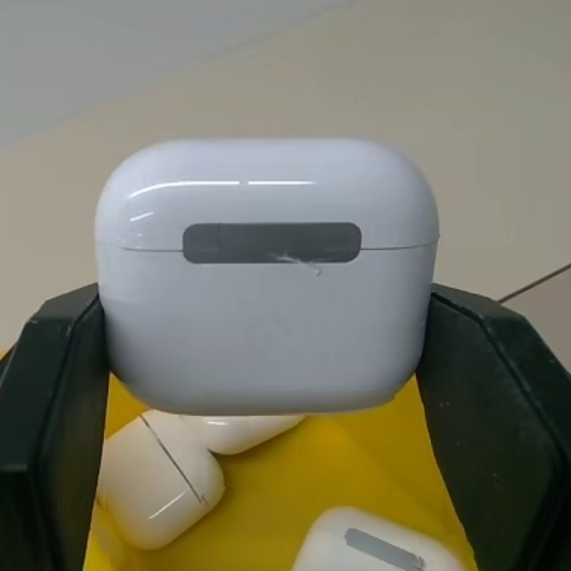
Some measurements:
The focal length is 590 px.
(1) Should a rope on the earbud at (160, 481) be pulled rightwards to centre it in the frame?
Solution: yes
(2) Would the earbud at (160, 481) have to move rightward in the picture to reach its centre?
Solution: yes
